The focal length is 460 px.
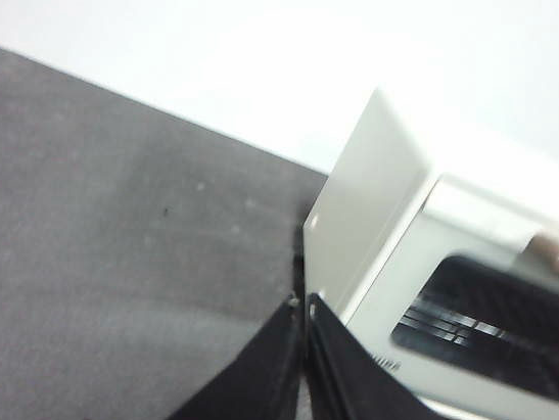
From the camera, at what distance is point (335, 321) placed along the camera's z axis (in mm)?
104

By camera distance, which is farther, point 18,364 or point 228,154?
point 228,154

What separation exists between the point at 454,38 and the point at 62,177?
0.542 metres

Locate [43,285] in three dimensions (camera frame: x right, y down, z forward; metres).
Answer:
(-0.169, 0.054, 0.347)

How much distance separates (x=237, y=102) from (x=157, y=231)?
1.045 feet

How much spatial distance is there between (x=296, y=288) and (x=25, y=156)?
299 mm

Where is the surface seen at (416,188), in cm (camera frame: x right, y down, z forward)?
(8.4, -1.3, 27.9)

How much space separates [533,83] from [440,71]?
0.482 ft

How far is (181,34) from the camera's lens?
66.0 cm

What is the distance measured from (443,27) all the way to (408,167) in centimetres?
43.8

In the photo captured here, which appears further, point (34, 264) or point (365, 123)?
point (365, 123)

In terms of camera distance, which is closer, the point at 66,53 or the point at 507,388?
the point at 507,388

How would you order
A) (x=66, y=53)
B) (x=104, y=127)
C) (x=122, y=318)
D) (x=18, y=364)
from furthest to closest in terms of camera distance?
(x=66, y=53) → (x=104, y=127) → (x=122, y=318) → (x=18, y=364)

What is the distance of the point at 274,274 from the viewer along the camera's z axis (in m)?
0.471

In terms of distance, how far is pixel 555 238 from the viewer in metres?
0.273

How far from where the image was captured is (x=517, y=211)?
10.54 inches

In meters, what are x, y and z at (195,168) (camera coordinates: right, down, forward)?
(-0.108, -0.054, 0.603)

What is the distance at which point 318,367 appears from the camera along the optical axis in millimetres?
91

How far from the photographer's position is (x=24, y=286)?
0.339m

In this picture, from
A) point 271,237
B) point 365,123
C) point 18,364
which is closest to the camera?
point 18,364

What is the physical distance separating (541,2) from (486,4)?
77 millimetres

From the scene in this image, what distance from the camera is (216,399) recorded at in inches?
3.00

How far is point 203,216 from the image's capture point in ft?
1.680
